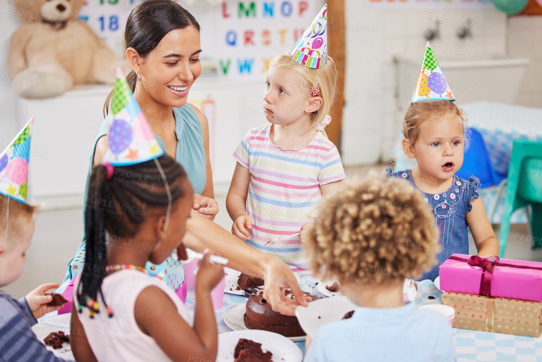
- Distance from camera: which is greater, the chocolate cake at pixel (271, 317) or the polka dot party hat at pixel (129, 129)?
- The chocolate cake
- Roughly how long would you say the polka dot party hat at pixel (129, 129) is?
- 0.6 feet
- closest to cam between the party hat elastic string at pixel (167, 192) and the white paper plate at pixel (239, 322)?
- The party hat elastic string
